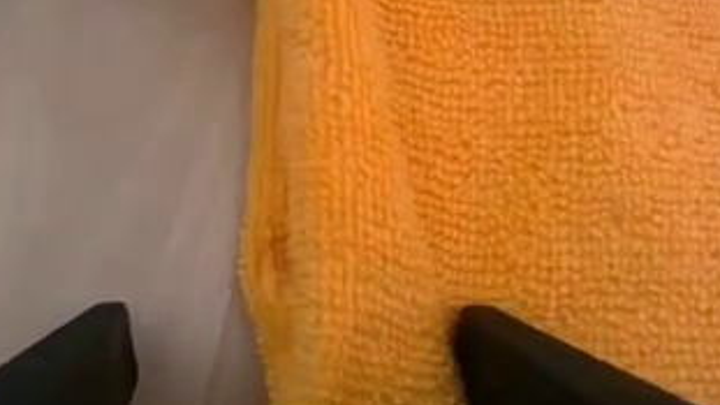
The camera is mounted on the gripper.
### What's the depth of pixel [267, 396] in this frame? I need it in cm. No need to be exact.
10

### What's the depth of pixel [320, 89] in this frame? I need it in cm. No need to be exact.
11

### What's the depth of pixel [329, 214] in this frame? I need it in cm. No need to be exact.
10

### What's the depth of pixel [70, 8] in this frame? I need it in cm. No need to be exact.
11

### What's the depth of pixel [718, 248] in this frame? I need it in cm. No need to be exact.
13

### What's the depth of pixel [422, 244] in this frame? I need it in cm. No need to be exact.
11

